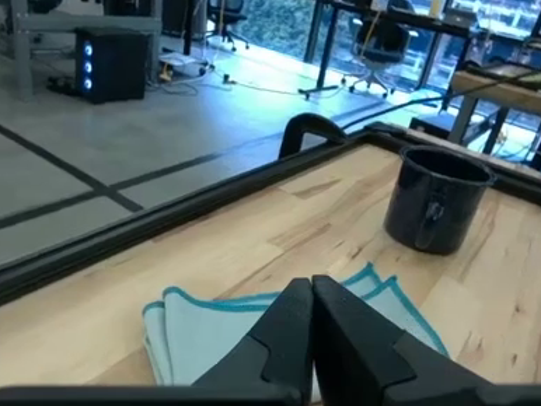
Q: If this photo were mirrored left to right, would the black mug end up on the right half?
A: no
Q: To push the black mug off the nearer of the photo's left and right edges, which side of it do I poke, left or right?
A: left
